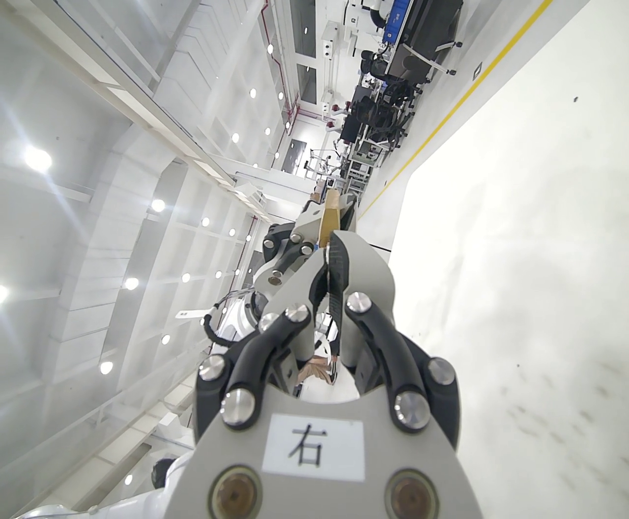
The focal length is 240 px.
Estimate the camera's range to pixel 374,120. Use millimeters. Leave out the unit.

4352

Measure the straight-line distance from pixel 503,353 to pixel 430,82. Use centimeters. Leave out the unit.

427.8

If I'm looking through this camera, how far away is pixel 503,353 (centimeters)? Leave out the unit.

18.6

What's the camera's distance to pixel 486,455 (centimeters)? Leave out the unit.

16.9

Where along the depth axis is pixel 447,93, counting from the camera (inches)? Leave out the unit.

100.2

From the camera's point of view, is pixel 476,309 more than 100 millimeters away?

Yes

